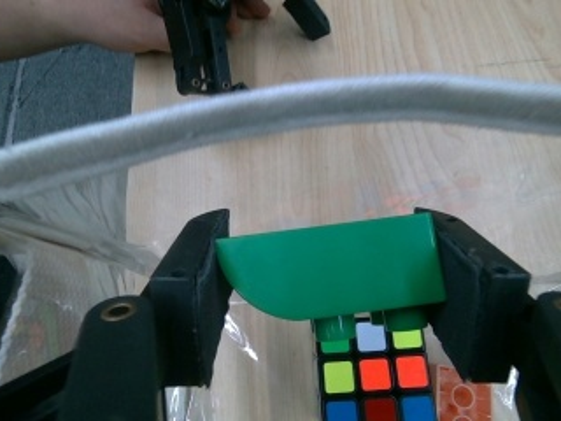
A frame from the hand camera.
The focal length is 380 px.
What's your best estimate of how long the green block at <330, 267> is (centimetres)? 5
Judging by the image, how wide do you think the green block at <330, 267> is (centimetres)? 2
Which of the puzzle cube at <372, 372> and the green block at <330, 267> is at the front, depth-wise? green block
